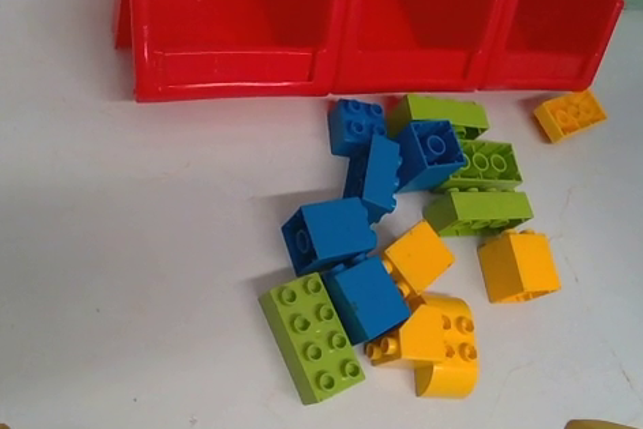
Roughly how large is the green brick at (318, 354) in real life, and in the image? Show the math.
Physical span ≈ 6.1 cm
Edge pixels: (288, 284), (335, 393)
Apparent span = √((335 − 288)² + (393 − 284)²) = 119 px
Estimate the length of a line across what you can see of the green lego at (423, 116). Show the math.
Physical span ≈ 7.0 cm
Edge pixels: (387, 115), (486, 118)
Apparent span = √((486 − 387)² + (118 − 115)²) = 99 px
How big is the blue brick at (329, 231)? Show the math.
Physical span ≈ 4.7 cm
Edge pixels: (288, 245), (367, 220)
Apparent span = √((367 − 288)² + (245 − 220)²) = 83 px
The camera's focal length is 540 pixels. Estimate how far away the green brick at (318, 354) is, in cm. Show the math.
Depth = focal length × physical span / apparent span = 540 × 6.1 / 119 = 27.7 cm
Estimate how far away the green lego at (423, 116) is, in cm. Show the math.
Depth = focal length × physical span / apparent span = 540 × 7.0 / 99 = 38.2 cm
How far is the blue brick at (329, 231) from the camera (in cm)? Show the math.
Depth = focal length × physical span / apparent span = 540 × 4.7 / 83 = 30.6 cm
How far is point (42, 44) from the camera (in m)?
0.304
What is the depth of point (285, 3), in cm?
34.6
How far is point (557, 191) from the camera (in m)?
0.416
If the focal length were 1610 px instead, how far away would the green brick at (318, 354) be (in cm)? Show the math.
Depth = focal length × physical span / apparent span = 1610 × 6.1 / 119 = 82.5 cm
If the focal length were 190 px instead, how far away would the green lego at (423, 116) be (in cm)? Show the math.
Depth = focal length × physical span / apparent span = 190 × 7.0 / 99 = 13.4 cm
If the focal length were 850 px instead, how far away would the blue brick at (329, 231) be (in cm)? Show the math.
Depth = focal length × physical span / apparent span = 850 × 4.7 / 83 = 48.1 cm
